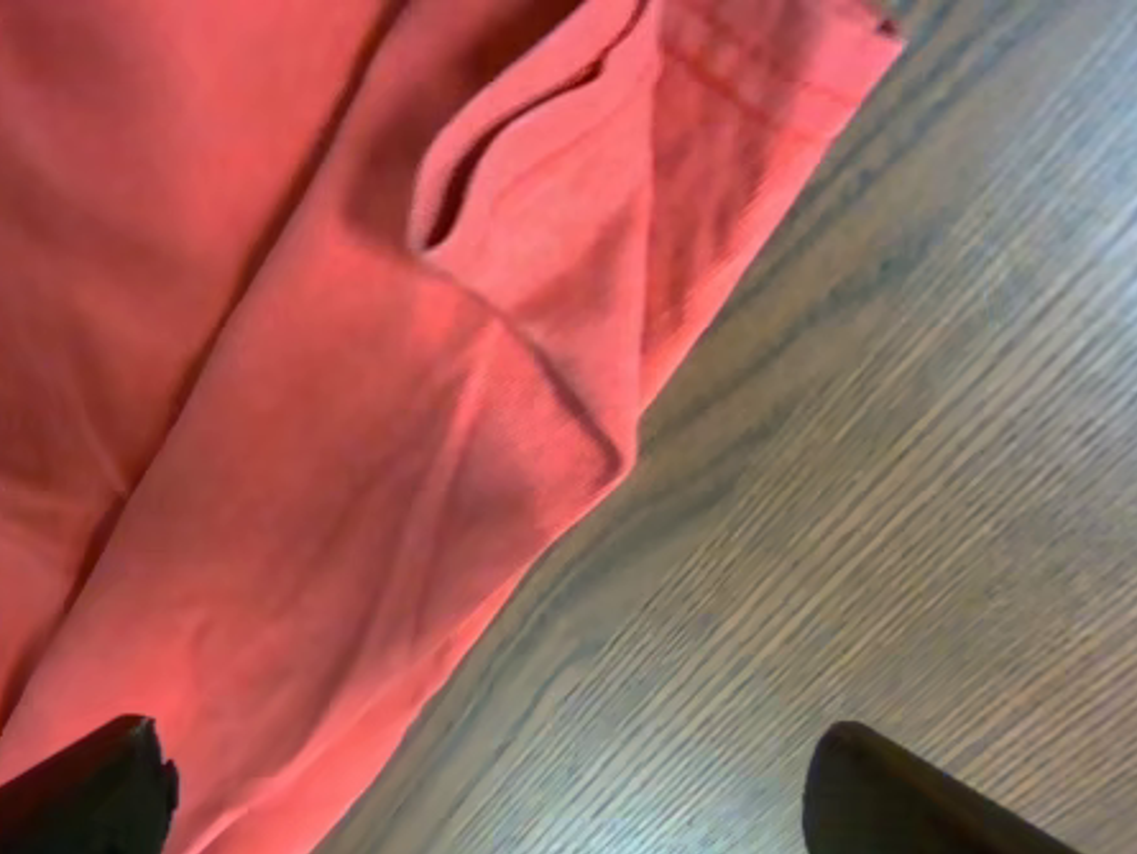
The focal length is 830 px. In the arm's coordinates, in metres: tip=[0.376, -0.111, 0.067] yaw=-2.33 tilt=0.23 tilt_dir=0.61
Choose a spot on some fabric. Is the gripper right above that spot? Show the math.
Fabric: at (200, 297)
Where the gripper would land: (571, 499)
Gap right in the image ≈ -0.075 m
Gap up in the image ≈ 0.036 m
Image right, in the arm's axes = (cos(yaw), sin(yaw)) = (cos(-2.33), sin(-2.33)) = (-0.688, -0.725)
Image up, in the arm's axes = (-sin(yaw), cos(yaw)) = (0.725, -0.688)
Move = gap right * image right + gap up * image up = -0.075 * (-0.688, -0.725) + 0.036 * (0.725, -0.688) = (0.078, 0.030) m
Goal = tip + move = (0.376, -0.111) + (0.078, 0.030) = (0.454, -0.081) m
Distance to move = sqrt(0.078^2 + 0.030^2) = 0.084 m
Lined up (within 0.02 m)? 0.084 >= 0.02, so no
